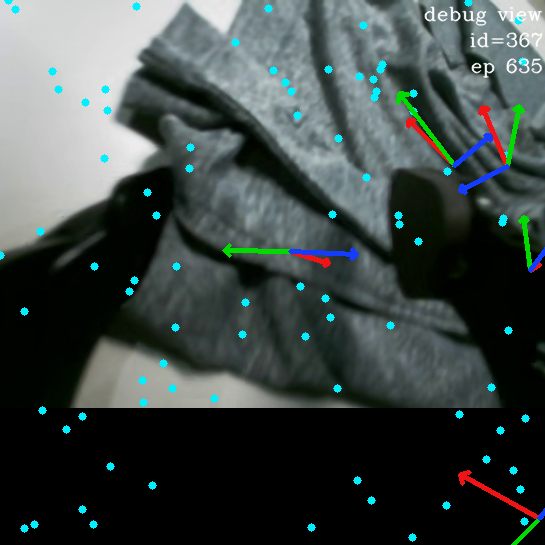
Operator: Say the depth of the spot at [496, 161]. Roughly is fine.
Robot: approx. 24cm
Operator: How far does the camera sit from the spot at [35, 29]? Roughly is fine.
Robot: approx. 11cm
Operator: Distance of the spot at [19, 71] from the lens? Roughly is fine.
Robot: approx. 11cm
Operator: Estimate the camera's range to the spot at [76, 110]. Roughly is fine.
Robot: approx. 11cm
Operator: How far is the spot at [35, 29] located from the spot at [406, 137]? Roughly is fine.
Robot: approx. 20cm
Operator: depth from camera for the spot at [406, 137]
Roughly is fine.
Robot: approx. 20cm
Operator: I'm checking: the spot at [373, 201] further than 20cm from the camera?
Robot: no
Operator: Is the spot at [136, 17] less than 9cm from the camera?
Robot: no
